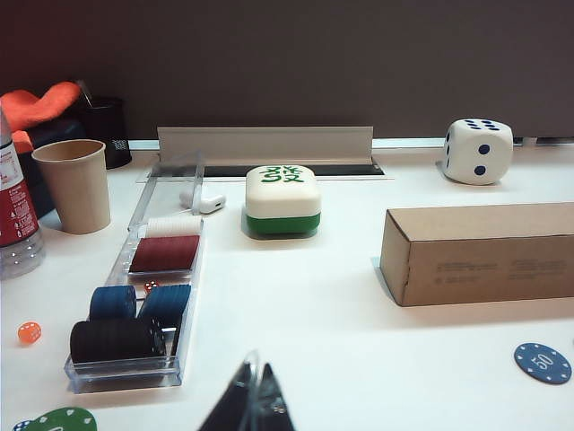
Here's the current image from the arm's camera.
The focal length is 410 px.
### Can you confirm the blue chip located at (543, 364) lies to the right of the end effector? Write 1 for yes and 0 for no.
1

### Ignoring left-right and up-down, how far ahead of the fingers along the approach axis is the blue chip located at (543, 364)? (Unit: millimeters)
152

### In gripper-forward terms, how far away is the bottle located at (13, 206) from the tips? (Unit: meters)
0.267

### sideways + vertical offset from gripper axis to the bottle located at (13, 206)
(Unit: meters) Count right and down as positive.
[-0.252, 0.095]

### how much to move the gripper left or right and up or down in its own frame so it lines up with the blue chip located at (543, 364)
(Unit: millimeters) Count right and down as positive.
[194, 166]

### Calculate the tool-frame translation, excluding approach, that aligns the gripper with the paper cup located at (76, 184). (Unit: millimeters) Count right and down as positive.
[-229, 105]

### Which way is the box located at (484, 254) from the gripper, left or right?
right

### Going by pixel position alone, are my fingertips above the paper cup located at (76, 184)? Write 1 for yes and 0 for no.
0

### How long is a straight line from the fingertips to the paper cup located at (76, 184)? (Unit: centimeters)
42.1

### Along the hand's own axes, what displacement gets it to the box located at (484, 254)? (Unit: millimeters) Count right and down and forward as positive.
[169, 118, 227]

